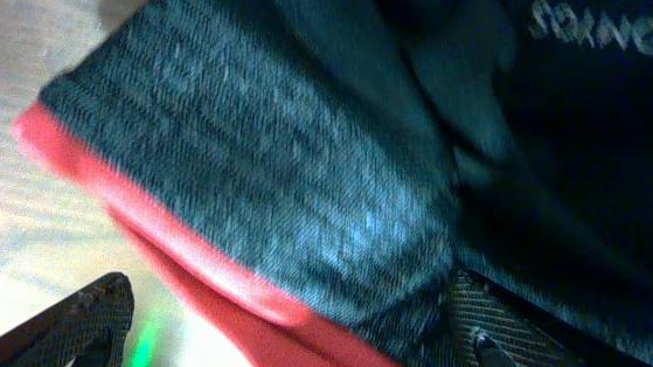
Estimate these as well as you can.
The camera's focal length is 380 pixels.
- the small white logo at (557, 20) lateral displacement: 6 cm right
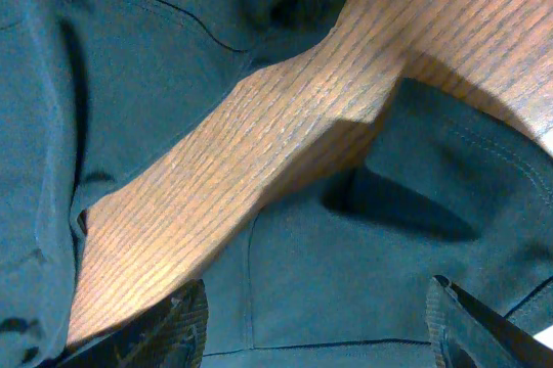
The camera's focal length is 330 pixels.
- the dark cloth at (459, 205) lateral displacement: 5 cm right
